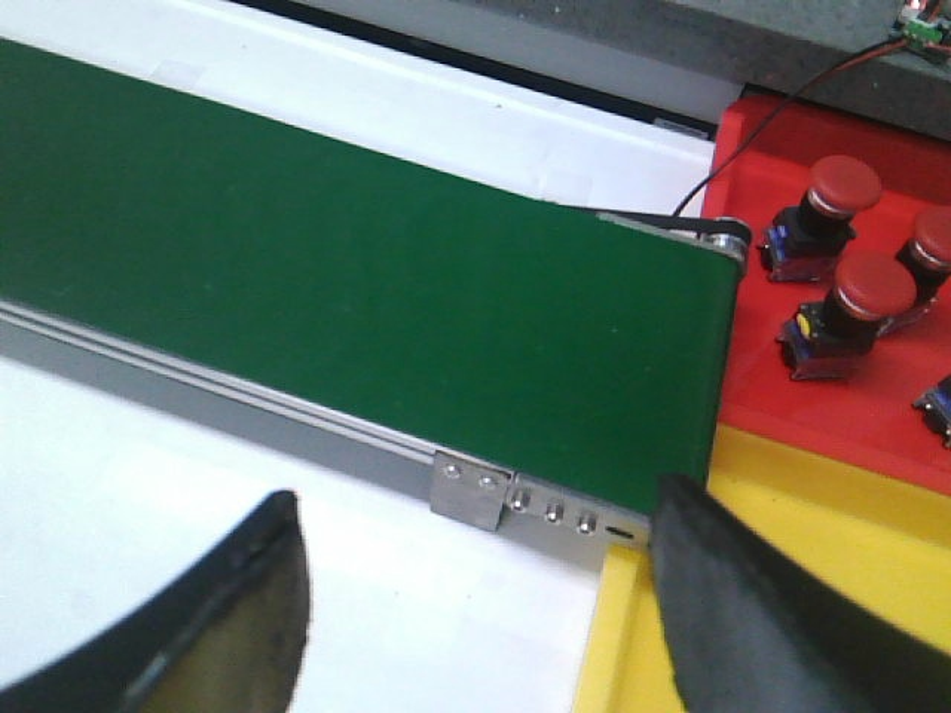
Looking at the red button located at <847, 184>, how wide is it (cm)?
~3.5 cm
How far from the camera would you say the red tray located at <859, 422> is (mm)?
~397 mm
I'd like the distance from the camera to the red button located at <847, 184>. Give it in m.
~0.387 m
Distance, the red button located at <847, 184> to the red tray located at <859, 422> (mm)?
~127 mm
